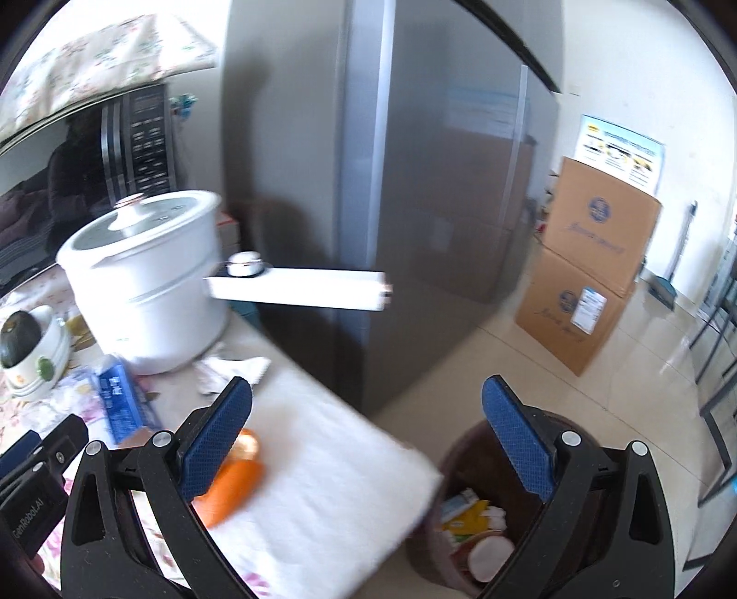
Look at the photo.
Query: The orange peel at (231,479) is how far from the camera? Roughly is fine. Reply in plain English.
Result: Depth: 181 millimeters.
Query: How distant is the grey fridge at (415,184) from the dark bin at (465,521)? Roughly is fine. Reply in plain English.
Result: It's about 567 millimeters.
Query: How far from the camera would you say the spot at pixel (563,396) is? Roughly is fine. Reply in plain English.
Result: 656 millimeters or so.
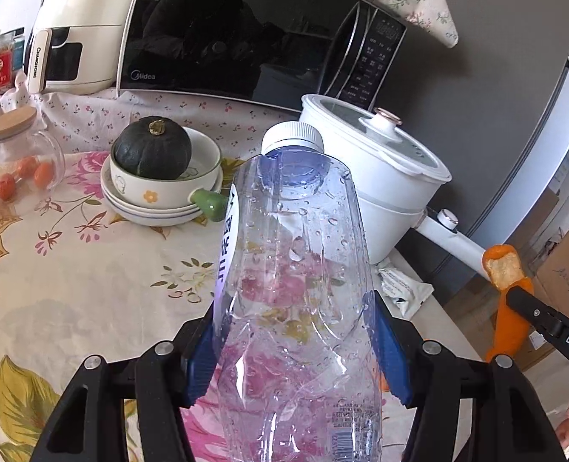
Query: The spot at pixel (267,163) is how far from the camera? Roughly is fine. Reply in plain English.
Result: Depth: 121 millimeters.
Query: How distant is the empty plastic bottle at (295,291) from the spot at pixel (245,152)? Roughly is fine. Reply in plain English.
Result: It's about 466 millimeters.
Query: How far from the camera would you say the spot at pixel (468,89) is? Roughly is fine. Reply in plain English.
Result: 398 millimeters or so.
